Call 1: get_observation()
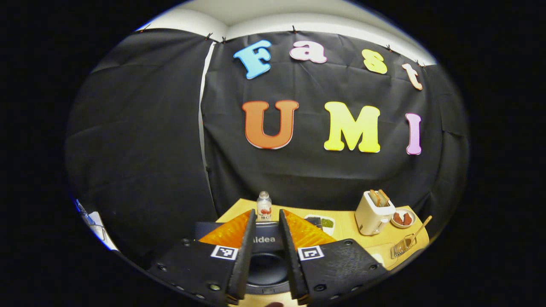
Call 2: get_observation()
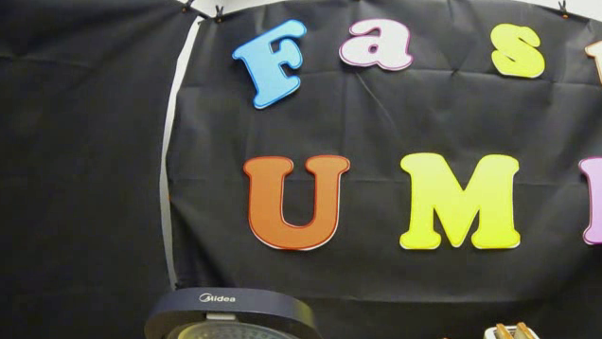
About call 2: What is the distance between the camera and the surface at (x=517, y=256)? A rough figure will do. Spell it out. sixty-two centimetres
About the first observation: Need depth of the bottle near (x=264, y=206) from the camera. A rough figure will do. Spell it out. fifty-one centimetres
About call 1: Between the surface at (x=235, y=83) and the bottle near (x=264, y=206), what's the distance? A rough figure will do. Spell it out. eighty-two centimetres
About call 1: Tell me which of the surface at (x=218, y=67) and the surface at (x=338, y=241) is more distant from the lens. the surface at (x=218, y=67)
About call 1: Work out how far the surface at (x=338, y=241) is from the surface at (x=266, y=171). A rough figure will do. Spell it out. seventy-two centimetres
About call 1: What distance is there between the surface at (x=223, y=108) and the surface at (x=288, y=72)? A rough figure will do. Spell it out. forty-seven centimetres
